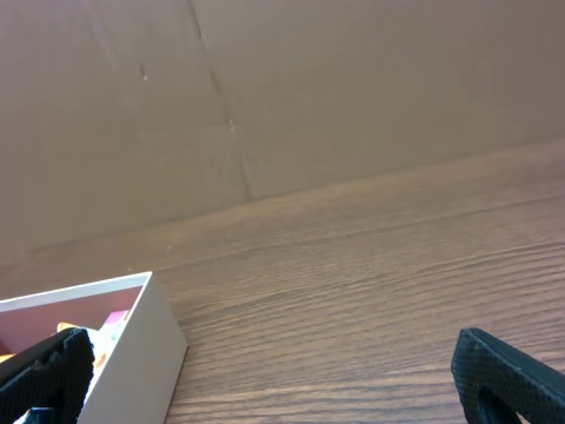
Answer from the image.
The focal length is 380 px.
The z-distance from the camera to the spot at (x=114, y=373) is 9.9 inches.
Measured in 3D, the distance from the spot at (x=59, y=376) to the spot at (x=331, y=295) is 13.0 inches.
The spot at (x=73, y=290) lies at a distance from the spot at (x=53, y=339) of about 12.0 inches.
